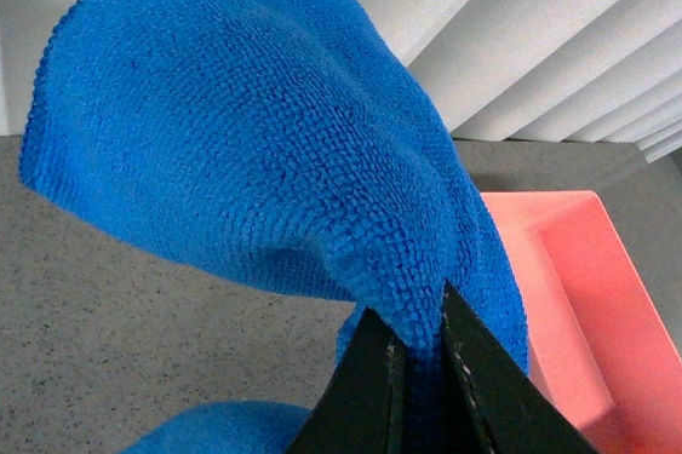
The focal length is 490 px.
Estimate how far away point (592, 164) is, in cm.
86.4
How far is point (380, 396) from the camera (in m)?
0.065
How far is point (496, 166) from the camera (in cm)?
68.4
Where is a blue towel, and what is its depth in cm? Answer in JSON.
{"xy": [227, 119], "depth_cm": 9.6}
